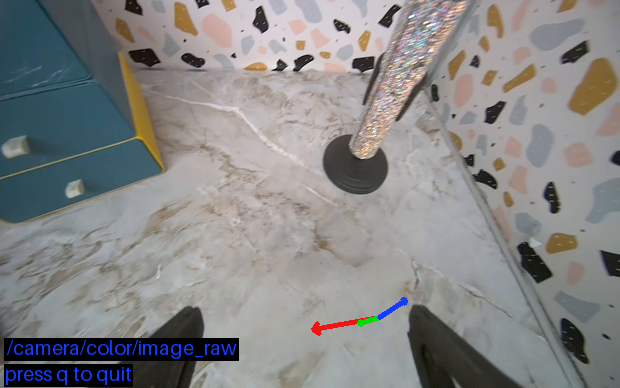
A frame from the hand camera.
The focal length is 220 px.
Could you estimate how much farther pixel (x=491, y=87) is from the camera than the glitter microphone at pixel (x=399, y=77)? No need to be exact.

By about 22 cm.

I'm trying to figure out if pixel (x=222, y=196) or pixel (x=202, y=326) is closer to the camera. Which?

Pixel (x=202, y=326).

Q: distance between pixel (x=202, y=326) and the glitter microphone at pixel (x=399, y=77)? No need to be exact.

Approximately 21 cm.

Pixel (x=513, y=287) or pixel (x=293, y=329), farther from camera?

I'd go with pixel (x=513, y=287).

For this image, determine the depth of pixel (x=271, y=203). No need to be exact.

34 cm.

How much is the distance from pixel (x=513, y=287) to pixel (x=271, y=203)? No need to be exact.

Roughly 36 cm.

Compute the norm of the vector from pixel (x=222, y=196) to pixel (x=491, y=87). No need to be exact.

About 52 cm.

